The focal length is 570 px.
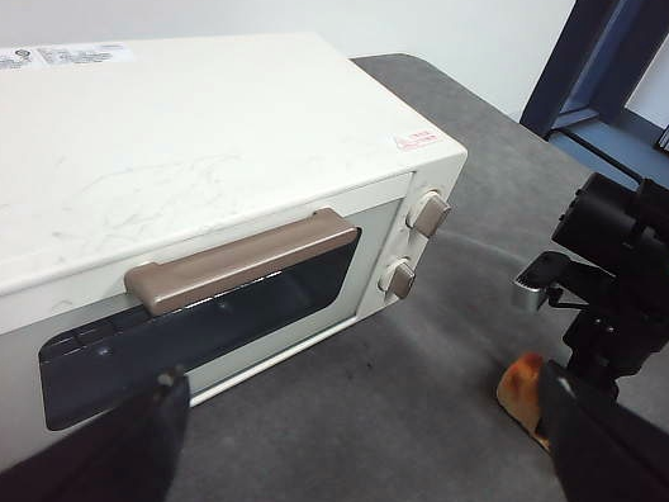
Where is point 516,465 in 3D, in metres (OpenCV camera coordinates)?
(0.156, 0.184, 0.490)

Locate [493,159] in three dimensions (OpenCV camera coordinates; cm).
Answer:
(25.4, -14.7, 90.7)

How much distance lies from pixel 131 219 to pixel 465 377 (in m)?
0.369

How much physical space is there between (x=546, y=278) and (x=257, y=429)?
257 mm

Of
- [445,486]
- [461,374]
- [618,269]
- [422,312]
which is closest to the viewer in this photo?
[618,269]

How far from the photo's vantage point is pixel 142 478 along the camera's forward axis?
10.2cm

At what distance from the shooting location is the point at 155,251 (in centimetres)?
29.1

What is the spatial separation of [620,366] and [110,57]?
0.450m

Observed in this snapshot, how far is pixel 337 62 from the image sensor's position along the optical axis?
19.97 inches

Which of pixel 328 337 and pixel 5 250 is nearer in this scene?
pixel 5 250

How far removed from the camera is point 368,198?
39.3 cm

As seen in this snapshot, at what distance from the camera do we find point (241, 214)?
1.048 ft

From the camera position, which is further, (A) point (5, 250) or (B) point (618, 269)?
(B) point (618, 269)

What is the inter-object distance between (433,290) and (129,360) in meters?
0.372

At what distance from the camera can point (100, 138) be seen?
0.338 metres

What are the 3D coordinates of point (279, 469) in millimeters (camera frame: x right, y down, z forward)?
(-41, 164, 436)

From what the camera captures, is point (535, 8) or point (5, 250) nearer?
point (5, 250)

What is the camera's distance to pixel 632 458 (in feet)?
0.266

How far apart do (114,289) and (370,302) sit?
0.896 feet

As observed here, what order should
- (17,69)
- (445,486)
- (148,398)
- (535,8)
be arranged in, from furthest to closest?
(535,8)
(445,486)
(17,69)
(148,398)

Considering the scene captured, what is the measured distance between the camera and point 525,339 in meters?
0.612

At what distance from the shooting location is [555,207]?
84.1cm

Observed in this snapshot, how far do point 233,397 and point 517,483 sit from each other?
0.246m
